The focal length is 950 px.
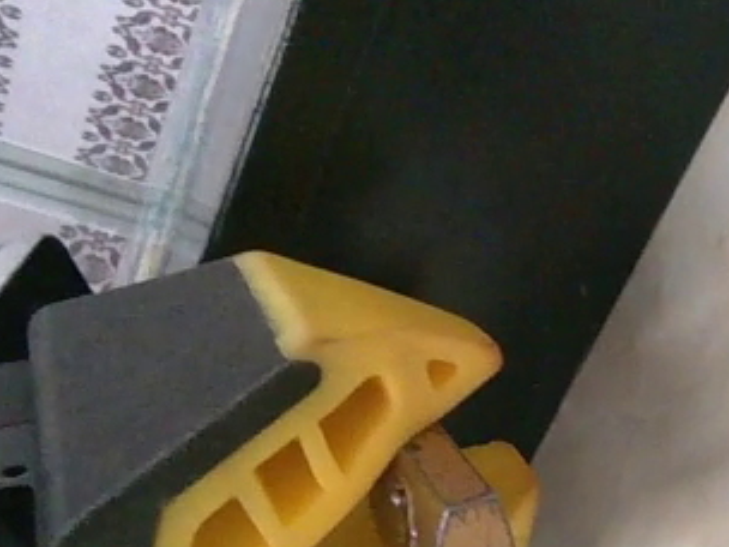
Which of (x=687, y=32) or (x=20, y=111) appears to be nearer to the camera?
(x=687, y=32)

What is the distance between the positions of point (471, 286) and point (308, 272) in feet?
0.204

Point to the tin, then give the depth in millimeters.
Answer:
(507,73), 182 millimeters

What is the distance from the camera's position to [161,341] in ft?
0.433

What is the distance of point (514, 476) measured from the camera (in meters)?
0.157

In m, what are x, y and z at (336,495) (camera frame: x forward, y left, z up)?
(0.126, 0.004, -0.030)

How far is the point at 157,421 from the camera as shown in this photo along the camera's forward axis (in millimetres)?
116

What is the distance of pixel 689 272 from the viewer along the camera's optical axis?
0.585ft

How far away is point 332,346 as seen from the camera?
0.398ft

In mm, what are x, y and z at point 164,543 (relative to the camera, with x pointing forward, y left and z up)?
(110, 23, -31)

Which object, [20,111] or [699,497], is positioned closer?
[699,497]

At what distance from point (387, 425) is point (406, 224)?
7.0 centimetres

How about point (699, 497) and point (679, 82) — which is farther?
point (679, 82)

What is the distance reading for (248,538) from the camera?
0.122 meters

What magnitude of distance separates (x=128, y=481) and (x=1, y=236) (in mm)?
835

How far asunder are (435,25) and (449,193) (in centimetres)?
3.2

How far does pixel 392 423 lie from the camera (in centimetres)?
12.9

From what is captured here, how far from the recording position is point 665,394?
175 mm
